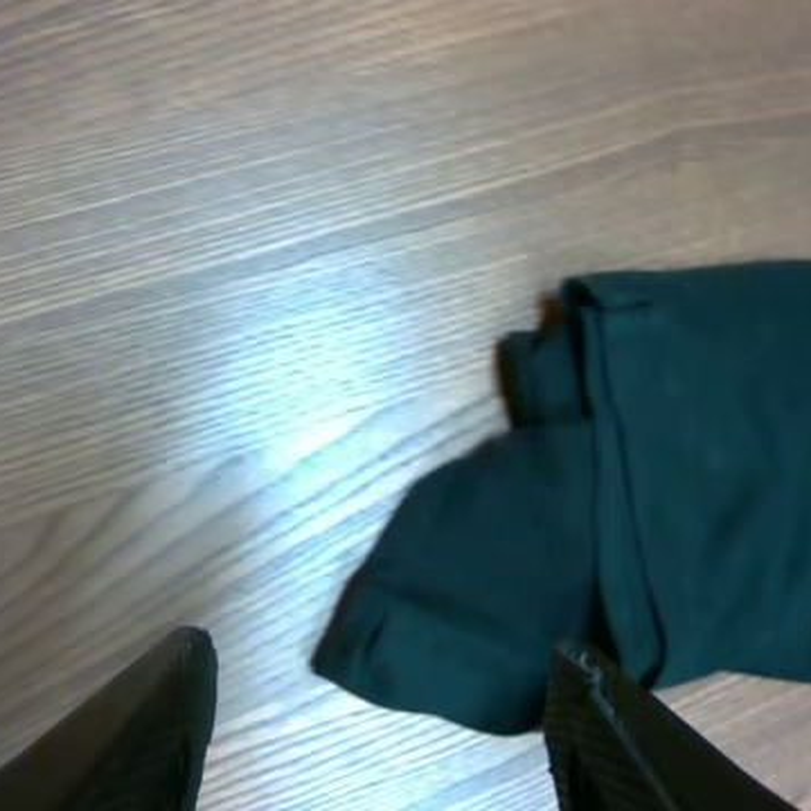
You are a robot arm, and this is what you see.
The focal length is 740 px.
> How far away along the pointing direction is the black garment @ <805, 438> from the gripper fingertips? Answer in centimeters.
Roughly 27.7 cm
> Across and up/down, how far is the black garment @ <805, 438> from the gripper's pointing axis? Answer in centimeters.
22.8 cm to the right / 11.7 cm down
